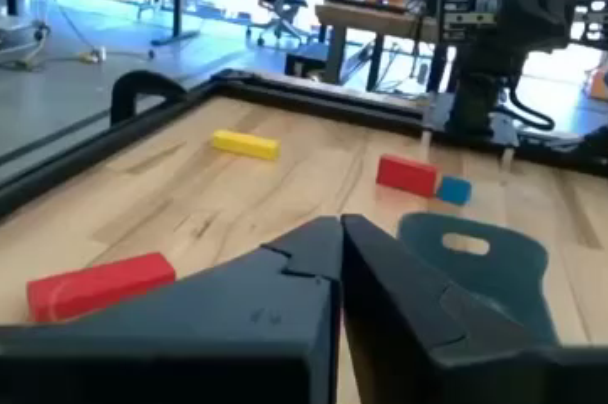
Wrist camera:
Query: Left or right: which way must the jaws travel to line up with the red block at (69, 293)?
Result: left
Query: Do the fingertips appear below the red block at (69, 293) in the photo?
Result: no
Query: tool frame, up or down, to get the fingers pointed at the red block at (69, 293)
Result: down
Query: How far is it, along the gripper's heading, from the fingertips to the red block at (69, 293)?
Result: 19.3cm
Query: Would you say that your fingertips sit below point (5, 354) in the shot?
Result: no
